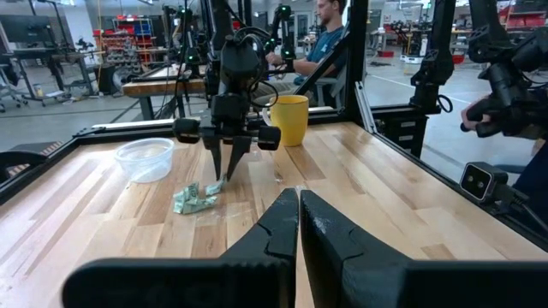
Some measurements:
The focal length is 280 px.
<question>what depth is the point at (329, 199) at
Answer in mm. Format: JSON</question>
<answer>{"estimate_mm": 429}</answer>
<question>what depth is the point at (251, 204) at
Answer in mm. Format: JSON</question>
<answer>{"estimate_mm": 428}</answer>
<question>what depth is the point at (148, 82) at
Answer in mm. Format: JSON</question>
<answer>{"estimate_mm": 1404}</answer>
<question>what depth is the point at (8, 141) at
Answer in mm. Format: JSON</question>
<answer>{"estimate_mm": 2902}</answer>
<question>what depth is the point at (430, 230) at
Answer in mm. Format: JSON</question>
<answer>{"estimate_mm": 356}</answer>
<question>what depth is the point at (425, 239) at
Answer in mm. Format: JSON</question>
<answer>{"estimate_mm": 339}</answer>
